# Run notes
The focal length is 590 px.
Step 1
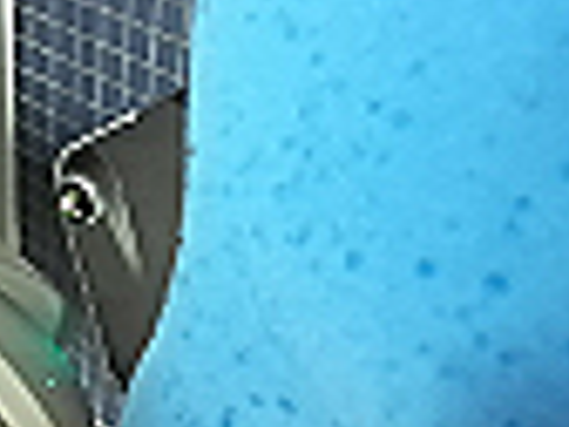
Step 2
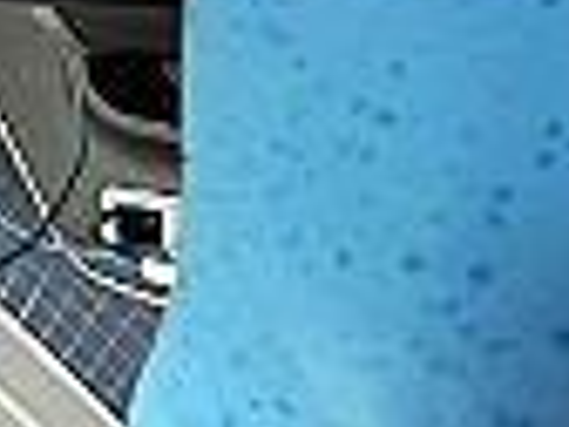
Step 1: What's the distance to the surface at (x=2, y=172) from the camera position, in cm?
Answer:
Depth: 115.7 centimeters.
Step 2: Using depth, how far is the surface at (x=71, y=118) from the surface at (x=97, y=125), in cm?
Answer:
2.5 centimeters or so.
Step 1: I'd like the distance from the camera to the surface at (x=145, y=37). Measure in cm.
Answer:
It's roughly 87.2 centimeters from the lens.
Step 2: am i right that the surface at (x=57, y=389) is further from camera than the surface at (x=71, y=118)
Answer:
yes
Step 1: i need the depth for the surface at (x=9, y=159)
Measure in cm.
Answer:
Looks like 115.6 centimeters.
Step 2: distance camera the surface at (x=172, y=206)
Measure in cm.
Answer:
Approximately 42.4 centimeters.
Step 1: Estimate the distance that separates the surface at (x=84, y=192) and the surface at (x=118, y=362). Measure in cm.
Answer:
About 18.6 centimeters, straight-line.
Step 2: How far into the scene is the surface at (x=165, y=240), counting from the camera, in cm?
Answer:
Roughly 42.8 centimeters.
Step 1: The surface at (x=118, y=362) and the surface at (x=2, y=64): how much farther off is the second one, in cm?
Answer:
The surface at (x=2, y=64) is farther by 42.5 centimeters.
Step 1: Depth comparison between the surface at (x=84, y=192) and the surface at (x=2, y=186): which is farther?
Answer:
the surface at (x=2, y=186)
